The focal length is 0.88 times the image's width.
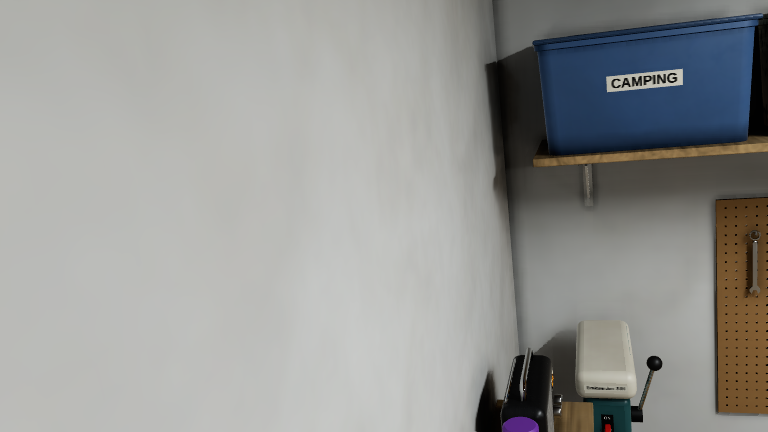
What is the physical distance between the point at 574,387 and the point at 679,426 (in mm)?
319

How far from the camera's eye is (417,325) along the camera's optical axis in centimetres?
95.3

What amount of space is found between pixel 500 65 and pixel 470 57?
1.521 feet

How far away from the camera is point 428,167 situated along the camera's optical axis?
1062mm

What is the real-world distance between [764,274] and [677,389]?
0.420 m

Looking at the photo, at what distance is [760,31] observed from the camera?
1.673 m

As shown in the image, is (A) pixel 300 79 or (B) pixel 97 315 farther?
(A) pixel 300 79

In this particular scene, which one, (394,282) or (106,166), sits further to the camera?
(394,282)

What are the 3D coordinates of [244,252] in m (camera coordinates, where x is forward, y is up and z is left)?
(0.494, -0.027, 0.101)

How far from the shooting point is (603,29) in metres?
1.833

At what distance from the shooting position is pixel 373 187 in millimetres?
792

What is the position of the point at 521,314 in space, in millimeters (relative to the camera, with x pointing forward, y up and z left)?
(2086, -302, -421)

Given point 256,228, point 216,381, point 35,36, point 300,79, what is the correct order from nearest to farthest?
1. point 35,36
2. point 216,381
3. point 256,228
4. point 300,79

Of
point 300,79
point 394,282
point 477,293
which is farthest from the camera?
point 477,293

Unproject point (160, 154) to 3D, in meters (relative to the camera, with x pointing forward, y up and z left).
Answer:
(0.404, 0.036, 0.133)

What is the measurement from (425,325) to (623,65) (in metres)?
0.871

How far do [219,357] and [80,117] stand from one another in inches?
7.42

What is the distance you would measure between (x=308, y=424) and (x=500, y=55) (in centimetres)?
153.1

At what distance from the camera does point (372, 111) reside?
80.2cm

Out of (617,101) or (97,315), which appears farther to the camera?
(617,101)

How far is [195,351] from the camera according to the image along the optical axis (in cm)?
42.9

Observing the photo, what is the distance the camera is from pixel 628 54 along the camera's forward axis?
1.519 m

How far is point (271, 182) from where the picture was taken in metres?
0.541
